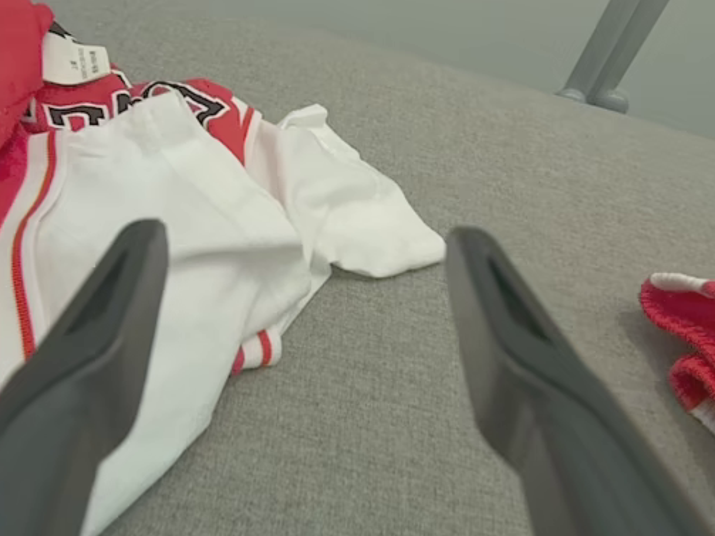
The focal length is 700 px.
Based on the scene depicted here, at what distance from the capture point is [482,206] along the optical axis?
1.080ft

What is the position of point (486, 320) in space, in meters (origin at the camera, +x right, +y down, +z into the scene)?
(0.015, 0.006, 0.086)

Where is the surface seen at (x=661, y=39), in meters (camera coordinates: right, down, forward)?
(0.312, -0.237, 0.734)

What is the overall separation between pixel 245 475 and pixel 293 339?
5.4cm

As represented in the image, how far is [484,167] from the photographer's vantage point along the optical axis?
357 millimetres

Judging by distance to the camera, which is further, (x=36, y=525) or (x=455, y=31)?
(x=455, y=31)

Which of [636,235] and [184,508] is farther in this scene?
[636,235]

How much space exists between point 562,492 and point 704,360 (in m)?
0.223

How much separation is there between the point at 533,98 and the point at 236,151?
9.93 inches

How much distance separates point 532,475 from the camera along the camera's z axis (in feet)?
0.259

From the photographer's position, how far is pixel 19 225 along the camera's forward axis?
214mm

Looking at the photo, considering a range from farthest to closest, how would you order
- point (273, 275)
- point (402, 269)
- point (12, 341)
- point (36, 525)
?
1. point (402, 269)
2. point (273, 275)
3. point (12, 341)
4. point (36, 525)

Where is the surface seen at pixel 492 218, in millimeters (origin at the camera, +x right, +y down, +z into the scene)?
(61, -23, 327)

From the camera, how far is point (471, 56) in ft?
2.398

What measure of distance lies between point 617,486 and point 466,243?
39 mm

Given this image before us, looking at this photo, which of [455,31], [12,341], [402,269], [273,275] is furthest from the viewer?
[455,31]

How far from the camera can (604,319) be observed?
29.7cm

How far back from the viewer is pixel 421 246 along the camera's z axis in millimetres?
288

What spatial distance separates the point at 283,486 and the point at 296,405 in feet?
0.091

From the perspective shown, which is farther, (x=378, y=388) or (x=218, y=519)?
(x=378, y=388)

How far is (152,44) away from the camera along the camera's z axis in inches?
14.47

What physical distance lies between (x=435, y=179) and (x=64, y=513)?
0.932 feet

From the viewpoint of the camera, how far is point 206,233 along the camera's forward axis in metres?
0.216
